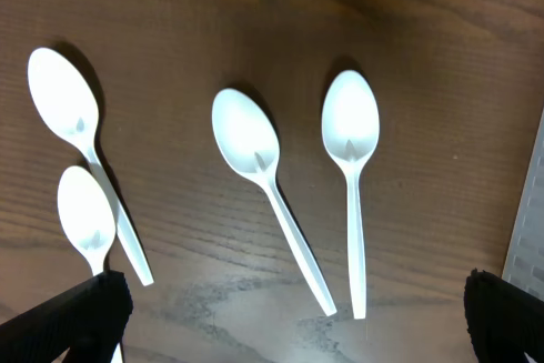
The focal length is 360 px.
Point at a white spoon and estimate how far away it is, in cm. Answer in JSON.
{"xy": [83, 205], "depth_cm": 23.6}
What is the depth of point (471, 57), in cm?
24.2
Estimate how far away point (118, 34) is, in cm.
24.0
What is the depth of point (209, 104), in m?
0.24
